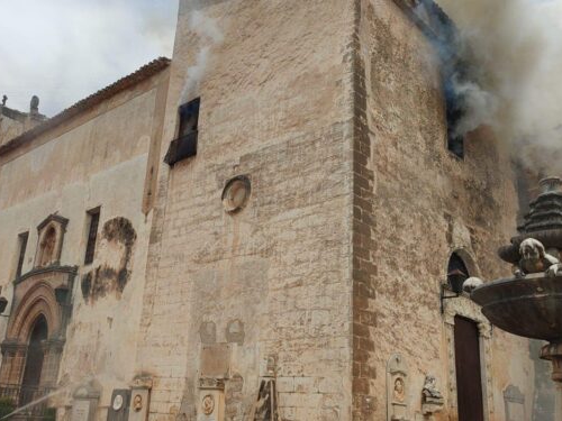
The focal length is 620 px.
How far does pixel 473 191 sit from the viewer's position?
11935 mm

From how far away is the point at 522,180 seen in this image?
13777 millimetres

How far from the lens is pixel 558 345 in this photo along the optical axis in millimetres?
5736

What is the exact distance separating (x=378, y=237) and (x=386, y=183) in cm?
94

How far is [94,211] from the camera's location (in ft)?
46.0

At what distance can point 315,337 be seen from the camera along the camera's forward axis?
8.20 metres

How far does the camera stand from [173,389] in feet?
32.1

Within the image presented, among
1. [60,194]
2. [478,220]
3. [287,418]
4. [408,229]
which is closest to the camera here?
[287,418]

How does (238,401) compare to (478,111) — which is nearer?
(238,401)

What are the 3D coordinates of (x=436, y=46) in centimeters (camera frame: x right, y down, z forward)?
(295, -311, 1194)

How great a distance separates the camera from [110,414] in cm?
1103

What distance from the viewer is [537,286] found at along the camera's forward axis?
17.9ft

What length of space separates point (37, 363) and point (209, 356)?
262 inches

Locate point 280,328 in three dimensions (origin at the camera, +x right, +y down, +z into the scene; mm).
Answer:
(-11, 1639, 8628)

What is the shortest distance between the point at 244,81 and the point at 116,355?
566 centimetres

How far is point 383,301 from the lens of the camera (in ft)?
28.5

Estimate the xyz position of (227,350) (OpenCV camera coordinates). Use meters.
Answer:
(-0.79, 2.09, 9.18)

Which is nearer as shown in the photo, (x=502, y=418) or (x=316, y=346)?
(x=316, y=346)

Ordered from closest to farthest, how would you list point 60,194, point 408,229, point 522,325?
point 522,325, point 408,229, point 60,194

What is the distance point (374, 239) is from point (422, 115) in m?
3.14

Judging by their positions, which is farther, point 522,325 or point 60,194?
point 60,194

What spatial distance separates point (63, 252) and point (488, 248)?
30.7ft

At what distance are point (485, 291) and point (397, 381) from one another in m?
3.10
